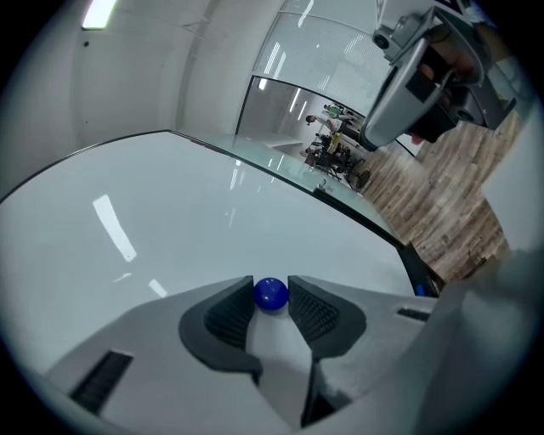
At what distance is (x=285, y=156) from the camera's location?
1.495 metres

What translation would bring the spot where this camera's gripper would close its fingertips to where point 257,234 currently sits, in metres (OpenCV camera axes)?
(-0.026, -0.030, 0.051)

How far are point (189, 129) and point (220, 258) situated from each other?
2715mm

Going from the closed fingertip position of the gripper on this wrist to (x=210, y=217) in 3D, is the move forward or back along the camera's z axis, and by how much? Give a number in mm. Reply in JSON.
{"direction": "forward", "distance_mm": 42}

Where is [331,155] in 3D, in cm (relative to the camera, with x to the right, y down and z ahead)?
(130.8, -134.9, 253.7)

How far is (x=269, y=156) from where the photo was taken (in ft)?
4.219

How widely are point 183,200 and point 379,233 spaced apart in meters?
0.475

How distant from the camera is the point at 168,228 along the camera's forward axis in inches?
4.64

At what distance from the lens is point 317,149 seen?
2422 mm

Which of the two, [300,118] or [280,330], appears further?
[300,118]

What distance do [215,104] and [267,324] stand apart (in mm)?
2463

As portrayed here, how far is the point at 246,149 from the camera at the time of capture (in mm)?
1264

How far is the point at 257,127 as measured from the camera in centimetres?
202.2

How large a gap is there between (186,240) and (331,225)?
243 mm

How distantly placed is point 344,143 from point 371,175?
5.156 ft

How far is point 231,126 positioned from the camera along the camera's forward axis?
5.486 feet

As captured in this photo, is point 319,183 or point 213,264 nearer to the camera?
point 213,264

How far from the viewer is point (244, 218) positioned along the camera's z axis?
0.174 metres

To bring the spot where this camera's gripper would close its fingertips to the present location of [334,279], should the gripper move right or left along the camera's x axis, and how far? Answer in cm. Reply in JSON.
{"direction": "right", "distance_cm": 7.4}

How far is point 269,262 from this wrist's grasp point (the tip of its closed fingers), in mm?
29

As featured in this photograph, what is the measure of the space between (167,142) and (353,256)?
530mm

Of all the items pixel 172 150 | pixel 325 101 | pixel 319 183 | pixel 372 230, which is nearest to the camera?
pixel 172 150

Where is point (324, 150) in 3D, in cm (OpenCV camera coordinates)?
(109.2, -136.0, 240.1)

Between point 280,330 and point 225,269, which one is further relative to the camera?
point 225,269

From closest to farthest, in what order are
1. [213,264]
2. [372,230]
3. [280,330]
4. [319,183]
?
[280,330], [213,264], [372,230], [319,183]

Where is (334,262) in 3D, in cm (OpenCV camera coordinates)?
(9.1, 6.8, 17.0)

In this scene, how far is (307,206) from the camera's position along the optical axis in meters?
0.269
